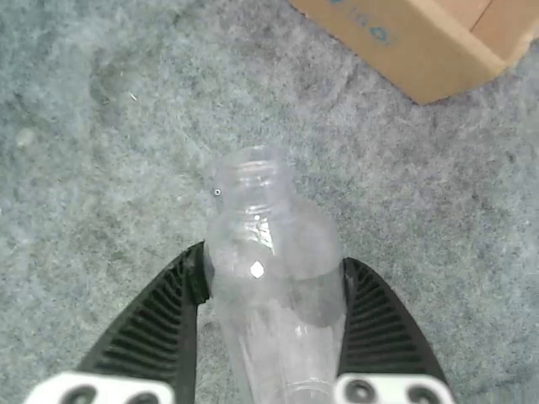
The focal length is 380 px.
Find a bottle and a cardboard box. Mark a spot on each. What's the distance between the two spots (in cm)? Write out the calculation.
Bottle: pixel (274, 256), depth ~ 12.9 cm
Cardboard box: pixel (436, 48), depth ~ 13.5 cm
Difference across the image ~ 9.3 cm
Depth difference = 13.5 - 12.9 = 0.6 cm
Straight-line distance = sqrt(difference across the image**2 + depth difference**2) = sqrt(9.3**2 + 0.6**2) = 9.3 cm
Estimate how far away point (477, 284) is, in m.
0.191
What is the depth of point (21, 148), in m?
0.162
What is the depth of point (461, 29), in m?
0.125
